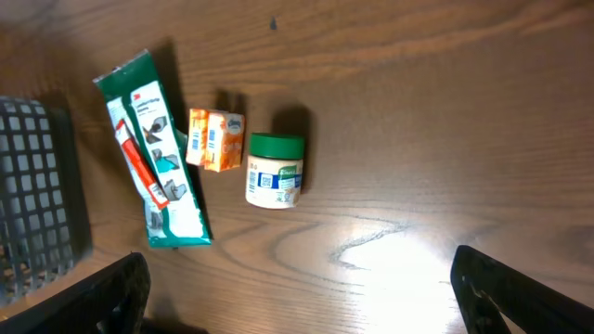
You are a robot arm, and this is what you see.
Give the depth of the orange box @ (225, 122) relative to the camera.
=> The camera is 37.8cm from the orange box @ (225, 122).
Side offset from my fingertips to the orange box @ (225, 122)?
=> Roughly 8.8cm to the left for the orange box @ (225, 122).
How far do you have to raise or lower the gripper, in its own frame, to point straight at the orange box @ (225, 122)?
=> The up/down move of the end effector in its own frame that lines it up with the orange box @ (225, 122) is 3.6cm down.
